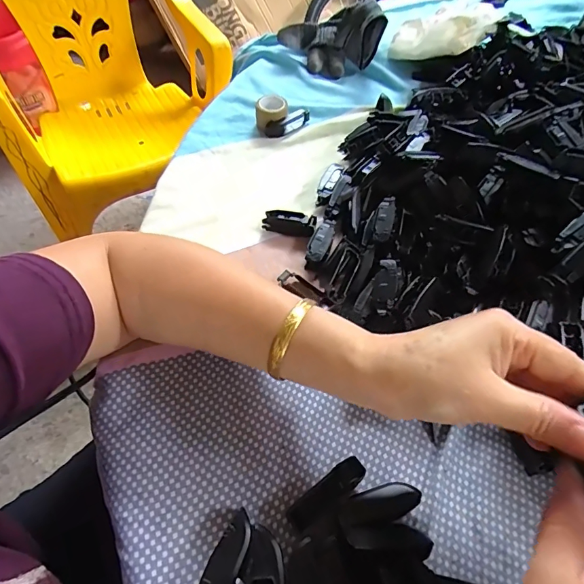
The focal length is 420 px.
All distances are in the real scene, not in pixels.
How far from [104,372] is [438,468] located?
0.247 m

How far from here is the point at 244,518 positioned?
0.821ft

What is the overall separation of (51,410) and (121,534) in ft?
3.179

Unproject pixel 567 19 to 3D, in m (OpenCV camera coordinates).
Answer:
(0.430, -0.426, 0.649)

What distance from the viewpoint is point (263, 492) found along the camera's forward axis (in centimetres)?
26.8

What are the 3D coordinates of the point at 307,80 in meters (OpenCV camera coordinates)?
(0.020, -0.268, 0.526)

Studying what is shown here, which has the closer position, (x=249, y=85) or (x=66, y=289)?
(x=66, y=289)

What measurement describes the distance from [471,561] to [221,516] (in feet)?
0.514

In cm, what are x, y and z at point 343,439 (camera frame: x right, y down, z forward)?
(3.6, 10.3, 29.0)

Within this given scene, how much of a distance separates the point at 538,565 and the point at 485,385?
0.077 m

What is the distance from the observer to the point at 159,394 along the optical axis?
0.983 ft

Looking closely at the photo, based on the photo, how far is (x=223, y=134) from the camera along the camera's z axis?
0.476 meters

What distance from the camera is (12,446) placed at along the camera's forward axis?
103.2cm

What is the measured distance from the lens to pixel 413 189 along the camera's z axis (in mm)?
360

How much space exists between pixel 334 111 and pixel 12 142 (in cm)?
83.0

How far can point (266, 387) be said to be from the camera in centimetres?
30.4

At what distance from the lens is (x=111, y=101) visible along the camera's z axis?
1260 mm

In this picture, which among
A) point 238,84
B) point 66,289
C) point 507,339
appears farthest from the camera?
point 238,84

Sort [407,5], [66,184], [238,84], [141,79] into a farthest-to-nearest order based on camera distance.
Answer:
1. [141,79]
2. [66,184]
3. [407,5]
4. [238,84]

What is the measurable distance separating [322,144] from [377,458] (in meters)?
0.329

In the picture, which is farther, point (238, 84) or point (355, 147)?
point (238, 84)

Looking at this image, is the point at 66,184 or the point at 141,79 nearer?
the point at 66,184

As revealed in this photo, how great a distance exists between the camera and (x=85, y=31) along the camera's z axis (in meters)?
1.163
